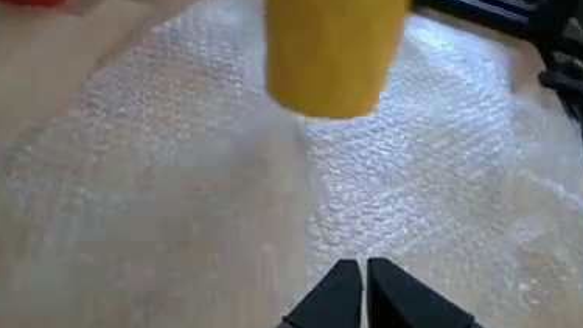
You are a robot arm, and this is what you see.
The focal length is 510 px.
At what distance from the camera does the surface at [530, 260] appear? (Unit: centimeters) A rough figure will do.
The surface at [530, 260] sits about 33 centimeters away.

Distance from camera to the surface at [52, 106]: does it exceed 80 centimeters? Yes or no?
No.

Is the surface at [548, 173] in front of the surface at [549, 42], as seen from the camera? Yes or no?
Yes.

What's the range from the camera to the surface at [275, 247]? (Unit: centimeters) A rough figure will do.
Somewhere near 28 centimeters.

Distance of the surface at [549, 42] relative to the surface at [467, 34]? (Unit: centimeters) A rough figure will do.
Straight line: 12 centimeters.

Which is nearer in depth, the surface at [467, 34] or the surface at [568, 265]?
The surface at [568, 265] is in front.

